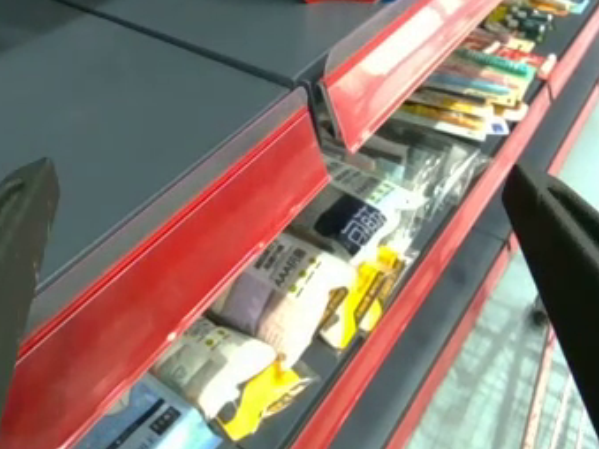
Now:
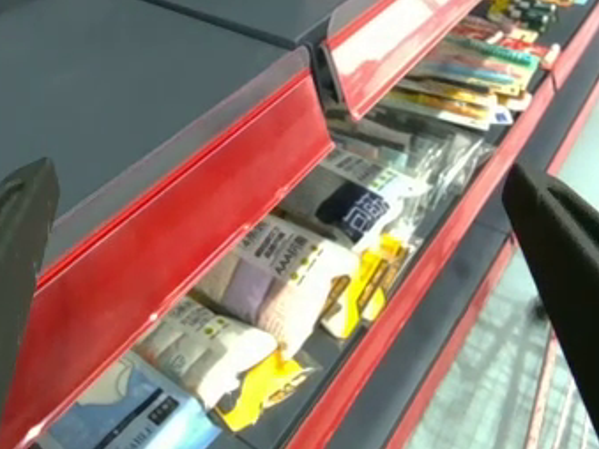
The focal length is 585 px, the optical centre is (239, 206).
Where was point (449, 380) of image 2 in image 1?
[446, 386]
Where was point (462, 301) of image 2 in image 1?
[459, 307]
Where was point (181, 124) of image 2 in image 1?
[185, 165]
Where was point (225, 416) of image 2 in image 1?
[225, 425]
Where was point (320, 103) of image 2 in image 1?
[317, 139]
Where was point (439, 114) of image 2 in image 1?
[436, 124]
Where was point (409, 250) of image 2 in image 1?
[405, 262]
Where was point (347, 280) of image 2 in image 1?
[344, 291]
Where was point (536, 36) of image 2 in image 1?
[532, 45]
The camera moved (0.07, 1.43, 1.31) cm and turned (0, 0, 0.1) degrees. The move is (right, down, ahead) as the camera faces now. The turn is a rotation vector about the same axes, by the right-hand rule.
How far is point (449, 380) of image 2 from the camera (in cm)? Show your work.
Match in image 1: (446, 386)
Lens distortion: small
With the camera's turn undone = (446, 386) rotated by (0, 0, -0.1) degrees = (446, 386)
Disparity in y = 386 - 380 = 6 px, too small to triangulate
Depth ≈ 115.4 cm
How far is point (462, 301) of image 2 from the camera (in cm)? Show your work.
Match in image 1: (459, 307)
Lens distortion: small
With the camera's turn undone = (459, 307) rotated by (0, 0, -0.1) degrees = (459, 307)
Disparity in y = 307 - 301 = 6 px, too small to triangulate
Depth ≈ 114.0 cm
